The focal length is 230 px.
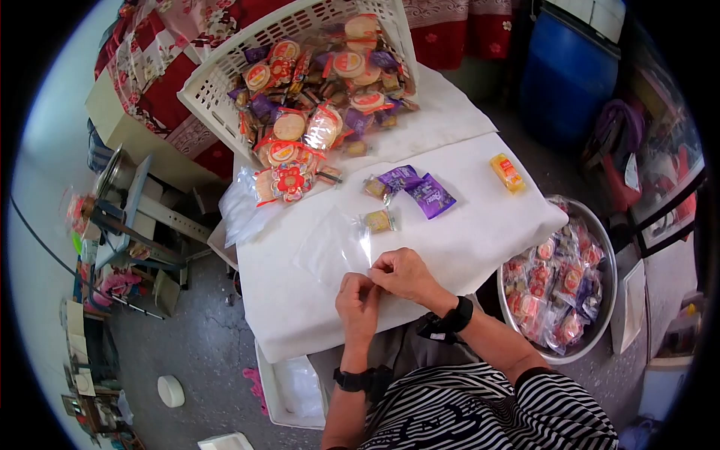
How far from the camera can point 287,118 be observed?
488 millimetres

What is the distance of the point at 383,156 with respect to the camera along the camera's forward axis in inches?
18.92

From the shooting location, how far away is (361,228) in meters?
0.44

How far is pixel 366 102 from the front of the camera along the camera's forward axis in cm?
46.0

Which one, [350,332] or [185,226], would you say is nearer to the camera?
[350,332]

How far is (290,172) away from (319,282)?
25.8 cm

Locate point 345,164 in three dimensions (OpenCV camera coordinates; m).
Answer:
(-0.031, -0.164, 0.495)

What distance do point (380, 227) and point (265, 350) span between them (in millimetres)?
359

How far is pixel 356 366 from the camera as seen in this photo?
0.33m

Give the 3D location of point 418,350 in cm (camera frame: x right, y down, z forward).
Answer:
(13.2, 25.3, 46.8)

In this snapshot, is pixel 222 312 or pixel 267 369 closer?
pixel 267 369

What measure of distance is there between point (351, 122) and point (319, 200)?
0.20m

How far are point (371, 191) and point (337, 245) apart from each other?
12.7cm

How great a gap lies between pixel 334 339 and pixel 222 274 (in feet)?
2.97

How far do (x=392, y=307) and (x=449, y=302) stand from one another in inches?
4.95

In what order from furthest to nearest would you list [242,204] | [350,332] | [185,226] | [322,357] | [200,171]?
[200,171], [185,226], [242,204], [322,357], [350,332]

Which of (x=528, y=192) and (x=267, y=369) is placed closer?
(x=528, y=192)

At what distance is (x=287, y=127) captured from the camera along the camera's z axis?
48.3cm

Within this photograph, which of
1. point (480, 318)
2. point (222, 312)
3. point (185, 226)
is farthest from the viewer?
point (222, 312)

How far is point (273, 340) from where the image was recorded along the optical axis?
42.1 centimetres

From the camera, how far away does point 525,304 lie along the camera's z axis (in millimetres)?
630

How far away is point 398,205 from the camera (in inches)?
17.22

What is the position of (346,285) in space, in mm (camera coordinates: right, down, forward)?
(-22, 76, 370)
